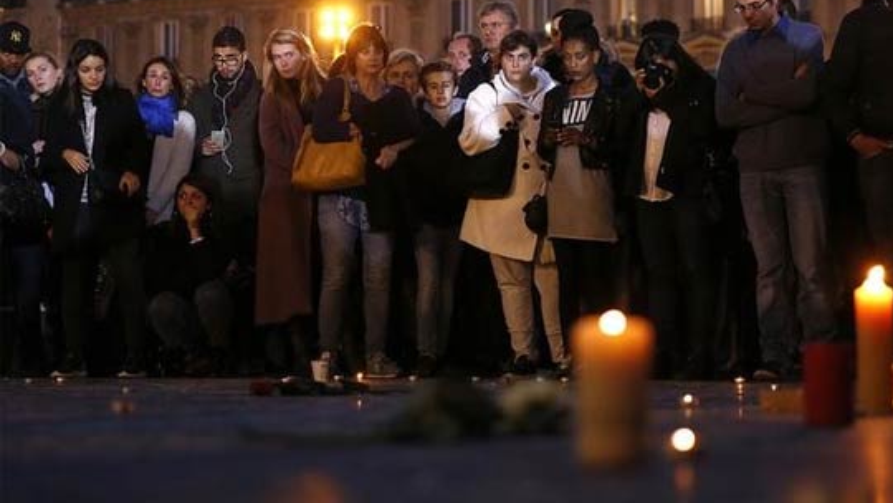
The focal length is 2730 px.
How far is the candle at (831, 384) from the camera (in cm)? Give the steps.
Edges: (828, 341), (828, 427)
Physical span ≈ 26.4 cm
Apparent span = 427 − 341 = 86 px
Depth = focal length × physical span ÷ apparent span = 2730 × 26.4 ÷ 86 = 838.0 cm
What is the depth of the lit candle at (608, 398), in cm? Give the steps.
Edges: (610, 310), (610, 468)
Physical span ≈ 37.2 cm
Apparent span = 468 − 310 = 158 px
Depth = focal length × physical span ÷ apparent span = 2730 × 37.2 ÷ 158 = 642.8 cm
